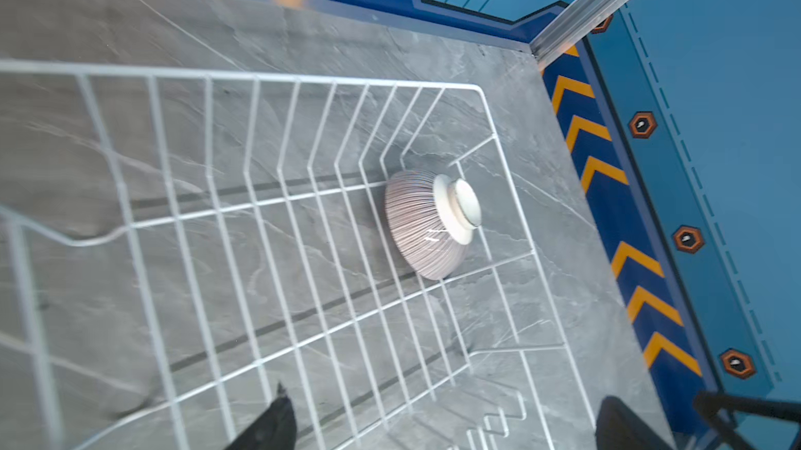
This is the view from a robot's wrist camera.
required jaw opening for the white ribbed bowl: 3.3 inches.
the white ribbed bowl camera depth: 12.3 inches.
